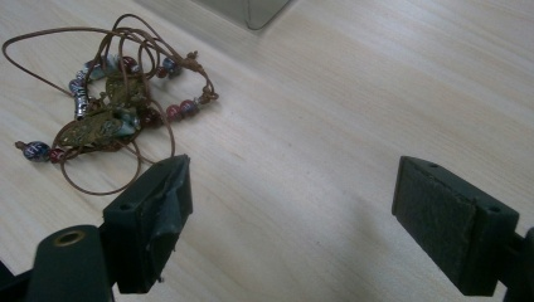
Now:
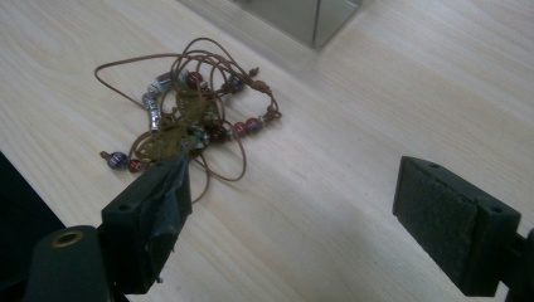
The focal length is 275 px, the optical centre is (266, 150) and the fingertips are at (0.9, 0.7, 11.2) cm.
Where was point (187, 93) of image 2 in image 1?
[117, 77]
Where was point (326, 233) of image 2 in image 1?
[265, 215]
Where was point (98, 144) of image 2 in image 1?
[18, 135]
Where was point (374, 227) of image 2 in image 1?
[316, 205]
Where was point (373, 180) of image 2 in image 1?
[315, 158]
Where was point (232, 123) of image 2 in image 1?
[164, 106]
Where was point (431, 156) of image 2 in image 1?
[384, 137]
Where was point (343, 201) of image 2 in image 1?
[283, 181]
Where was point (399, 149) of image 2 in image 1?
[342, 125]
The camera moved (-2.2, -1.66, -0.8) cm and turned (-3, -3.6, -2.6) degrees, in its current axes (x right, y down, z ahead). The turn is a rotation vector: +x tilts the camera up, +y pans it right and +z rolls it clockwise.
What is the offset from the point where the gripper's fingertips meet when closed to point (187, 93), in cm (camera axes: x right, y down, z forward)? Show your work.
In image 1: (117, 77)
Lens distortion: small
Without the rotation = (117, 77) rotated by (3, 3.6, 2.6) degrees = (140, 58)
Disparity in x = 140 - 187 = -47 px
Pixels from centre = 140 - 266 = -126 px
Depth = (focal length · move right - pixels from centre · move ahead) / disparity = (275 · (-2.2) - (-126) · (-0.8)) / (-47) = (-605 - 100.8) / (-47) = -705.8 / (-47) = 15.0 cm
Right of the camera = (x - centre x) · depth / focal length = (187 - 266) · 15.0 / 275 = -4.3 cm
Down from the camera = (y - centre y) · depth / focal length = (93 - 150) · 15.0 / 275 = -3.1 cm
Offset = (right, down, depth) - fingertips = (-4.3, -3.1, 15.0) - (0.9, 0.7, 11.2) = (-5.2, -3.8, 3.8) cm
Between the fingers? no
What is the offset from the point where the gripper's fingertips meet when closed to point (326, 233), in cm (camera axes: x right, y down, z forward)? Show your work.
In image 1: (265, 215)
Lens distortion: small
Without the rotation = (265, 215) rotated by (3, 3.6, 2.6) degrees = (280, 200)
Disparity in x = 280 - 326 = -46 px
Pixels from centre = 280 - 266 = 14 px
Depth = (focal length · move right - pixels from centre · move ahead) / disparity = (275 · (-2.2) - 14 · (-0.8)) / (-46) = (-605 - (-11.2)) / (-46) = -593.8 / (-46) = 12.9 cm
Right of the camera = (x - centre x) · depth / focal length = (326 - 266) · 12.9 / 275 = 2.8 cm
Down from the camera = (y - centre y) · depth / focal length = (233 - 150) · 12.9 / 275 = 3.9 cm
Offset = (right, down, depth) - fingertips = (2.8, 3.9, 12.9) - (0.9, 0.7, 11.2) = (1.9, 3.2, 1.7) cm
Between the fingers? no
